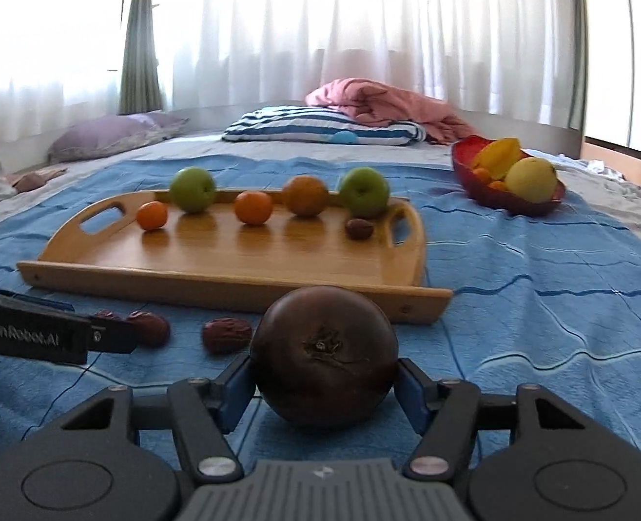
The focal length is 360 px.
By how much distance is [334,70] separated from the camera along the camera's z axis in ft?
5.156

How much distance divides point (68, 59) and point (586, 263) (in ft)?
5.959

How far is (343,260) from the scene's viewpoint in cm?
31.0

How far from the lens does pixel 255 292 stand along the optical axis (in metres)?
0.237

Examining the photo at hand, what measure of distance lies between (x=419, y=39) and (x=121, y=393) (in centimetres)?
183.3

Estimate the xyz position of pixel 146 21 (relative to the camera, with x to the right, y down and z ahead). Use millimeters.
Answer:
(-866, -1200, 1377)

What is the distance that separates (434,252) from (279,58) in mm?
1609

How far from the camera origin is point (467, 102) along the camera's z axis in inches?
60.58

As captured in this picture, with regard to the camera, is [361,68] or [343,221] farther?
[361,68]

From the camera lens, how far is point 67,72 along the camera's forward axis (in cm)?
112.1

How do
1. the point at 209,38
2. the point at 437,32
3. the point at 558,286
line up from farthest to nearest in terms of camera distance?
the point at 209,38 → the point at 437,32 → the point at 558,286

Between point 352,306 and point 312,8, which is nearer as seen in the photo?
point 352,306

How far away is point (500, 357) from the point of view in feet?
0.549

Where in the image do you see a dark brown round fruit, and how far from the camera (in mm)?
(324, 356), 116 mm

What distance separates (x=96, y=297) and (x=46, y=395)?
0.383 feet

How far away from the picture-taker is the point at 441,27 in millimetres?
1400

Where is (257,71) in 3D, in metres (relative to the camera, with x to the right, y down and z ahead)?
(-0.310, -0.930, 1.607)

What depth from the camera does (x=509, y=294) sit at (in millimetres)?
249
